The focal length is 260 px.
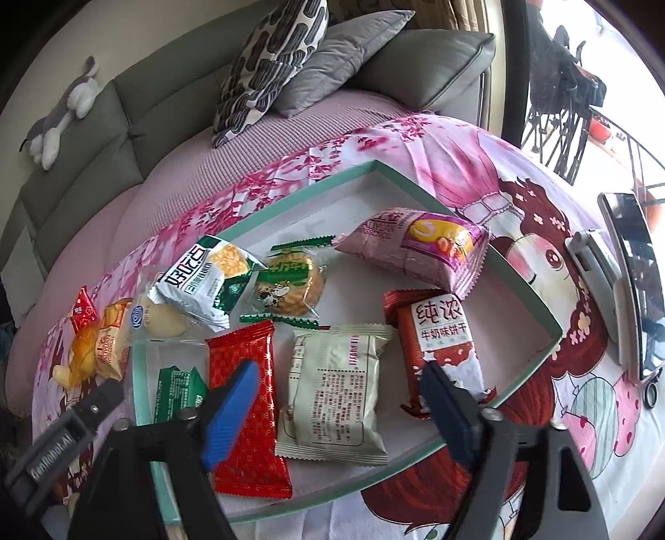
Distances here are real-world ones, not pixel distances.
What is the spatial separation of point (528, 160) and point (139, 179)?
3.724ft

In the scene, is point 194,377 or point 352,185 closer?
point 194,377

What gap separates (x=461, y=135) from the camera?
286 mm

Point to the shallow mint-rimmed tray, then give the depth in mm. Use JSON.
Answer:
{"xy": [519, 286], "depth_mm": 137}

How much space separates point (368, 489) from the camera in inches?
4.57

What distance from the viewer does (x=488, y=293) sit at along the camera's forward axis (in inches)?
6.12

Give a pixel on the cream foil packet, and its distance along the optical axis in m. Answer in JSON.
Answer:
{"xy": [334, 393], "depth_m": 0.132}

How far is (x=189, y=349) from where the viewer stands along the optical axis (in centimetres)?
19.4

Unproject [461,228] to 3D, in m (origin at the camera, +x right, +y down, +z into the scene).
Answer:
(0.076, -0.040, 0.140)

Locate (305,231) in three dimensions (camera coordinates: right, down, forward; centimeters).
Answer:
(-3.0, -5.9, 23.7)

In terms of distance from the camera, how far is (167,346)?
20.2cm

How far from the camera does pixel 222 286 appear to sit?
0.513 feet

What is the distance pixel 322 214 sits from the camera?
0.245 metres

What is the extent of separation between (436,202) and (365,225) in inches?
2.54

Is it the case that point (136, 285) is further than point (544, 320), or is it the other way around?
point (136, 285)

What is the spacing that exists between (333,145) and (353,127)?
0.088 metres

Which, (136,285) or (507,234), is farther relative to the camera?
(136,285)

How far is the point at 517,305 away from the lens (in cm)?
14.0

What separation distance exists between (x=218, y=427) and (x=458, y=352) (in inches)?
4.64
